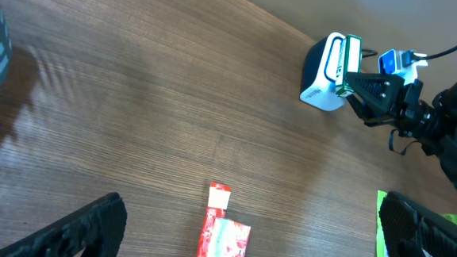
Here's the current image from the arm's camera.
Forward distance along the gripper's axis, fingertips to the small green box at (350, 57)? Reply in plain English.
The along-axis distance from the fingertips to the small green box at (350, 57) works out to 37.7 centimetres.
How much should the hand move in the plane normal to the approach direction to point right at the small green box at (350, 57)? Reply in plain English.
The sideways and vertical offset from the gripper's axis to the small green box at (350, 57) is 16.7 centimetres right and 3.5 centimetres down.
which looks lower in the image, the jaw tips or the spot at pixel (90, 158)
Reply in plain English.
In the image, the jaw tips appear lower than the spot at pixel (90, 158).
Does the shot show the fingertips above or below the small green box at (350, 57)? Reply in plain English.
The fingertips appear below the small green box at (350, 57) in the shot.
